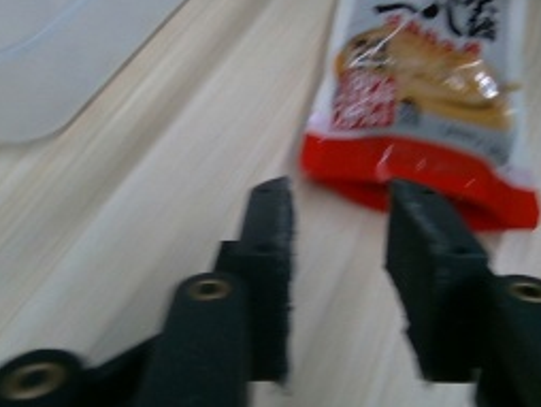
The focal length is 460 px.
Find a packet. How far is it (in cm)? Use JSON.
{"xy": [414, 120], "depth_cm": 17.1}
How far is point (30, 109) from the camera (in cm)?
14.3
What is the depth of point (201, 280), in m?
0.073
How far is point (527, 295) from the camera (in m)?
0.070
